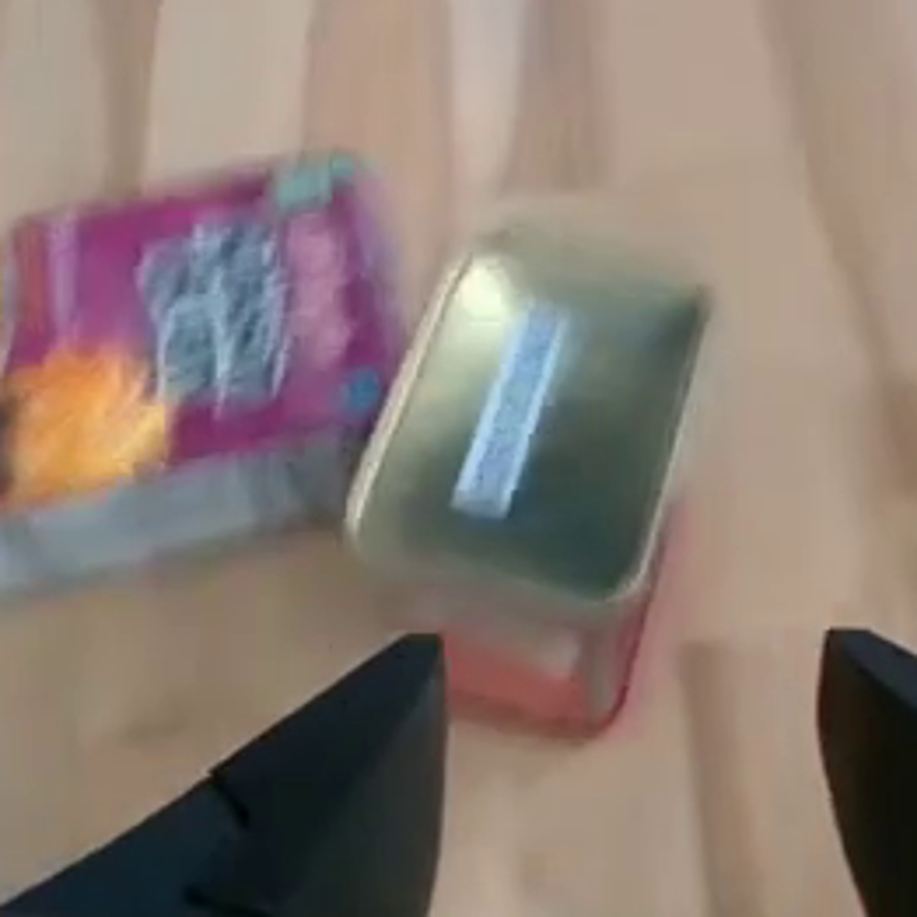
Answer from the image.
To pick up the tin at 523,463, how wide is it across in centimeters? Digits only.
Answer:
5.0
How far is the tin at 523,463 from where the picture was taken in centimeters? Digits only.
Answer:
18.4
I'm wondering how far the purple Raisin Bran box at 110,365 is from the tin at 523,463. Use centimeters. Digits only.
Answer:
10.5
